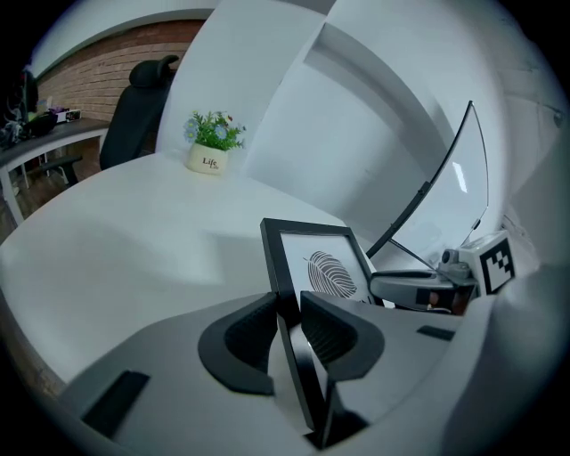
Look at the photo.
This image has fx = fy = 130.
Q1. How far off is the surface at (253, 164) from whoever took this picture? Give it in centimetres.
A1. 57.1 cm

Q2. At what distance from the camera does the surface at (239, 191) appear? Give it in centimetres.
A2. 35.5 cm

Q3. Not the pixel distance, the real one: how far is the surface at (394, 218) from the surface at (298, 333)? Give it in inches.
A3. 43.4 in

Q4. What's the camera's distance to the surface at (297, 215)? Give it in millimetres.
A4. 419 mm

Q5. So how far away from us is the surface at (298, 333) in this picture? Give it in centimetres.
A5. 10.1 cm

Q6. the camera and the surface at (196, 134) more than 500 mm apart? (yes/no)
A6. no

